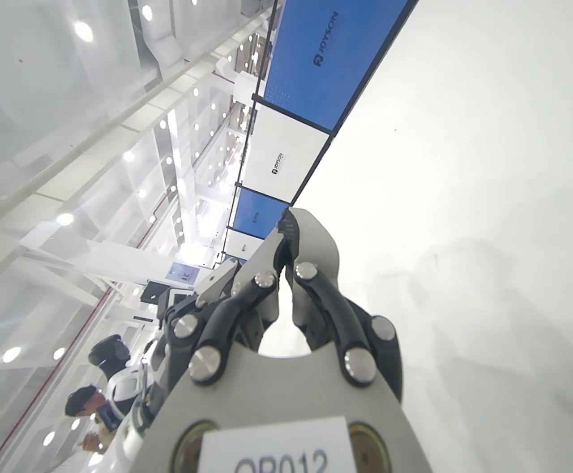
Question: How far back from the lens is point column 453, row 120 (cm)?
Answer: 17.0 cm

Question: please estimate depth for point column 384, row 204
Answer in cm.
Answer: 22.1 cm

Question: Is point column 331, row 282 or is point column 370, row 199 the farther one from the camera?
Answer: point column 370, row 199

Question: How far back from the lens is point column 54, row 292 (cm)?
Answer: 402.0 cm

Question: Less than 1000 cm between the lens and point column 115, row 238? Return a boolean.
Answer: true

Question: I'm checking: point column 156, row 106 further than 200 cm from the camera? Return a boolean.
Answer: true

